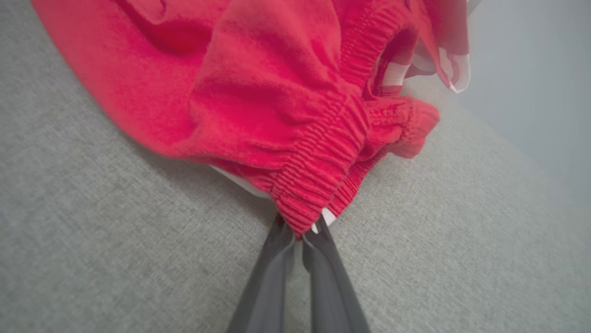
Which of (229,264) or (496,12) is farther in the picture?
(496,12)

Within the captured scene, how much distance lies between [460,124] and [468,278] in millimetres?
166

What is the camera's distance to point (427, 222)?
5.11 inches

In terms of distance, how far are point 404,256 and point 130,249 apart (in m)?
0.122

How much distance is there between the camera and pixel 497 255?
0.133 meters

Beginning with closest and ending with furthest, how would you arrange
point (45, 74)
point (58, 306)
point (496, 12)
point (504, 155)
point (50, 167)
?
point (58, 306), point (50, 167), point (45, 74), point (504, 155), point (496, 12)

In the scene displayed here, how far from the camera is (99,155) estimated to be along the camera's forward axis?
0.100 m

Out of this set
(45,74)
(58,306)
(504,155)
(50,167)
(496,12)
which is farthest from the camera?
(496,12)

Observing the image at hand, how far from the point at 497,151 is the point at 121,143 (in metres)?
0.301

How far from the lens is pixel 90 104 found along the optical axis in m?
0.113

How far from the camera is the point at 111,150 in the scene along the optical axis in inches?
4.04

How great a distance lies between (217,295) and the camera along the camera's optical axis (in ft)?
0.279

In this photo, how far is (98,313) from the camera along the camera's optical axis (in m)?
0.075

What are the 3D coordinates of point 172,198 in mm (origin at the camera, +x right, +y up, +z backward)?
(-54, -6, -98)

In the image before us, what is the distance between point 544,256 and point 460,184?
0.074 m

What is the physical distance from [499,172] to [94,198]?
0.280m

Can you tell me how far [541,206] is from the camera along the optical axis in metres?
0.184

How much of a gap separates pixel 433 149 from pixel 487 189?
0.050m

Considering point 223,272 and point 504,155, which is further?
point 504,155

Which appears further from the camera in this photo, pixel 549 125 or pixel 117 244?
pixel 549 125

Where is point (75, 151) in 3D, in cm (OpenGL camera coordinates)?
(-10.0, 1.5, -9.9)

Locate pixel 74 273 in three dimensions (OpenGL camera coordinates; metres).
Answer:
(-0.080, -0.032, -0.078)

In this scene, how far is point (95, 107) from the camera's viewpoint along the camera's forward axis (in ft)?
0.369
